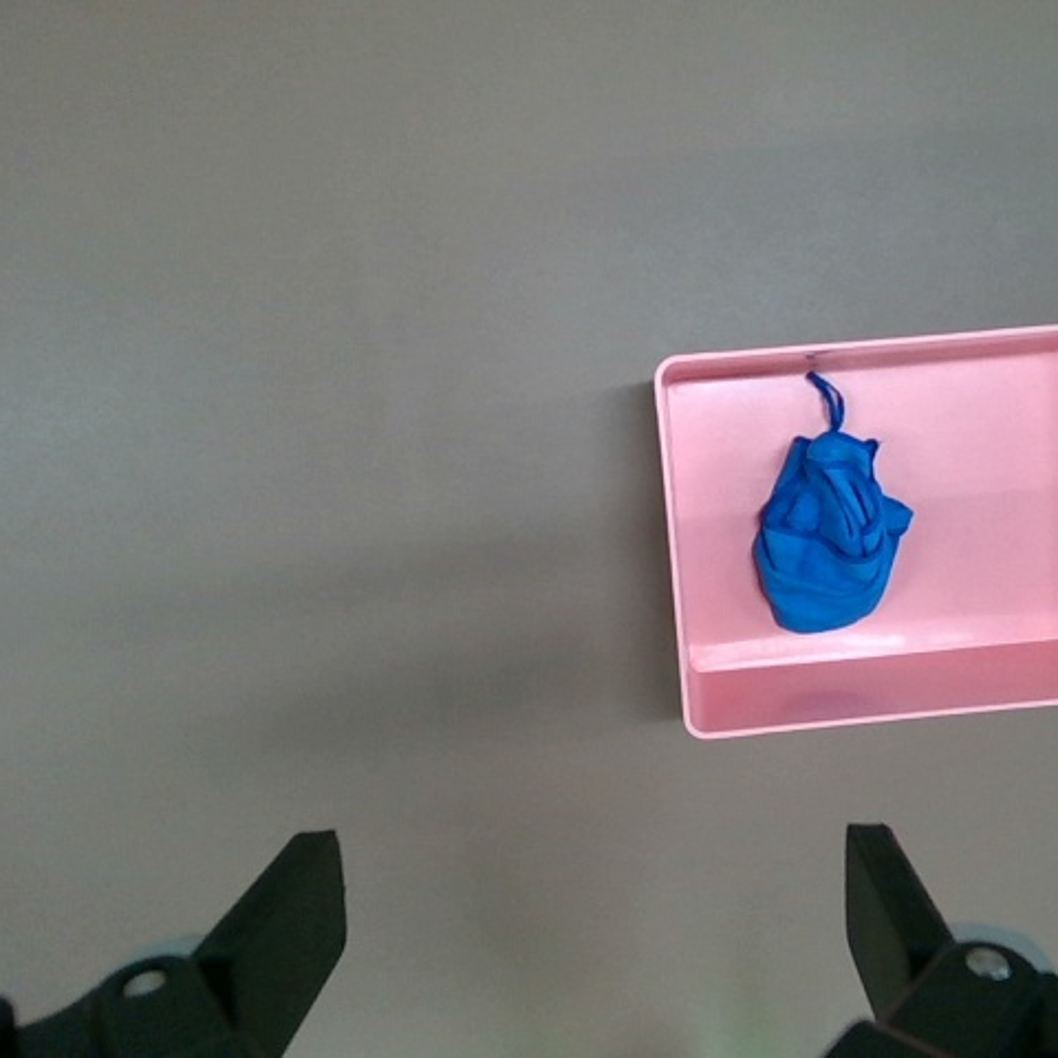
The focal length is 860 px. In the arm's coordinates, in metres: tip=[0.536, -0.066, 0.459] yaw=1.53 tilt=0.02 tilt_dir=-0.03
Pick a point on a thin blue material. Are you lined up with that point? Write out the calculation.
Thin blue material: pixel (829, 527)
Where the gripper would land: (630, 528)
Offset right in the picture ≈ 0.137 m
Offset up in the picture ≈ 0.003 m
Picture right, in the arm's axes = (cos(yaw), sin(yaw)) = (cos(1.53), sin(1.53)) = (0.041, 0.999)
Picture up, in the arm's axes = (-sin(yaw), cos(yaw)) = (-0.999, 0.041)
Move = offset right × picture right + offset up × picture up = 0.137 × (0.041, 0.999) + 0.003 × (-0.999, 0.041) = (0.003, 0.137) m
Target = tip + move = (0.536, -0.066) + (0.003, 0.137) = (0.539, 0.071) m
Distance to move = √(0.003² + 0.137²) = 0.137 m
Lined up (within 0.02 m)? 0.137 ≥ 0.02, so no
